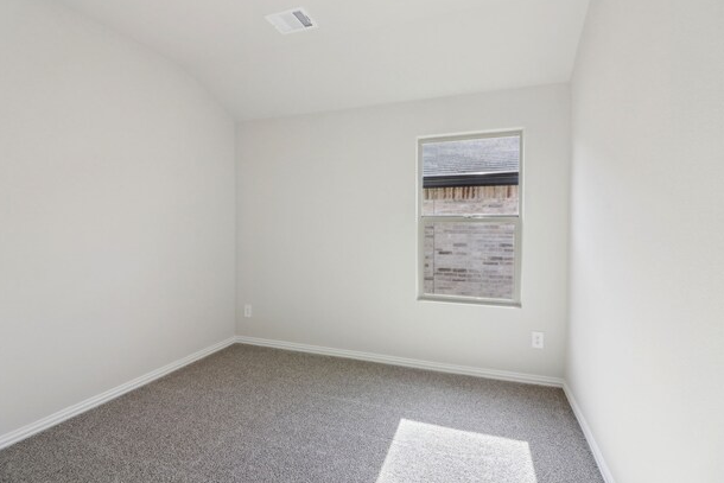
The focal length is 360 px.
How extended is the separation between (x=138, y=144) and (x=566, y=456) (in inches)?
140

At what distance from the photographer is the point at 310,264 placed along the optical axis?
358 cm

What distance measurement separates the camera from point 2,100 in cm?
202

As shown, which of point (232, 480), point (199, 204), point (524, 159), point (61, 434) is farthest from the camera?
point (199, 204)

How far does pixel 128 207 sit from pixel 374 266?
2035mm

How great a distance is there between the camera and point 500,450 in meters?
2.03

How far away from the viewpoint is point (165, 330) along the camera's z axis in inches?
121

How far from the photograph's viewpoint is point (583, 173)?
228cm

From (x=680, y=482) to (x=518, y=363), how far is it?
1.87 m

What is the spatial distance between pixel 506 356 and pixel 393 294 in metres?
1.06

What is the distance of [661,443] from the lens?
1.20 meters

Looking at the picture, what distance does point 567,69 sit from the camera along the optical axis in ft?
8.53

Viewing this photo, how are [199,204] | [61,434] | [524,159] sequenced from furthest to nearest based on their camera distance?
1. [199,204]
2. [524,159]
3. [61,434]

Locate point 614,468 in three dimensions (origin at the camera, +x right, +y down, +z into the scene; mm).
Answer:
(1177, 1057, 1662)

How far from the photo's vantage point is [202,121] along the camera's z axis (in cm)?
341

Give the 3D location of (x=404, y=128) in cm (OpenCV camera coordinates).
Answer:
(38, -101, 318)

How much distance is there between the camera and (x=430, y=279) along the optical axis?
325 centimetres

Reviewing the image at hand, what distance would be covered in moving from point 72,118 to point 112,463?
6.93 feet

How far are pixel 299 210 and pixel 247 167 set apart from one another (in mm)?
772

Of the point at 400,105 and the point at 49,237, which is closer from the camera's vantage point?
the point at 49,237

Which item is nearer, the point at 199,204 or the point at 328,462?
the point at 328,462

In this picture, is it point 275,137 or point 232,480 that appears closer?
point 232,480

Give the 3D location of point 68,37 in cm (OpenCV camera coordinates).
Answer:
(-189, -131, 232)
